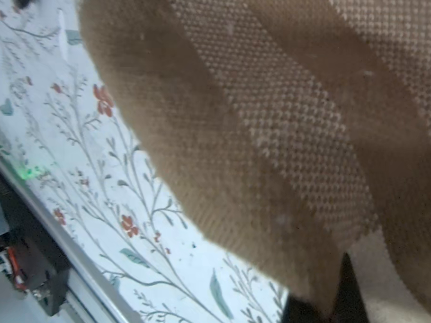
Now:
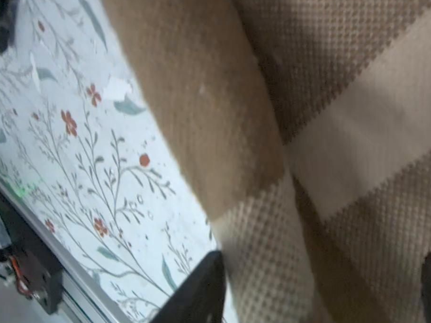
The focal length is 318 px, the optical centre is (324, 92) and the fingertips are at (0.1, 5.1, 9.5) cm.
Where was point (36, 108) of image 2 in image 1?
[59, 79]
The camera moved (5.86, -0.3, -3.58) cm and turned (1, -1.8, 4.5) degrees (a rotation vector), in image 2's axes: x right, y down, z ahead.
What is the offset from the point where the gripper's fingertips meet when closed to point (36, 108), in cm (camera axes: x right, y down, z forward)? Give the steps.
Same point in image 1: (59, 79)
Lens distortion: small
Corrected for the turn = (59, 79) rotated by (-1, 1.8, -4.5) degrees = (76, 105)
Disparity in x = 76 - 36 = 40 px
Pixels from centre = 76 - 324 = -248 px
Depth = (focal length * move right - pixels from centre * move ahead) / disparity = (318 * 5.86 - (-248) * (-3.58)) / 40 = (1863.48 - 887.84) / 40 = 975.64 / 40 = 24.4 cm
Right of the camera = (x - centre x) * depth / focal length = (36 - 324) * 24.4 / 318 = -22.1 cm
Down from the camera = (y - centre y) * depth / focal length = (108 - 92) * 24.4 / 318 = 1.2 cm
From the fingertips = (right, down, depth) - fingertips = (-22.1, 1.2, 24.4) - (0.1, 5.1, 9.5) = (-22.2, -3.9, 14.9) cm
Would closing now pinch that exact spot? no
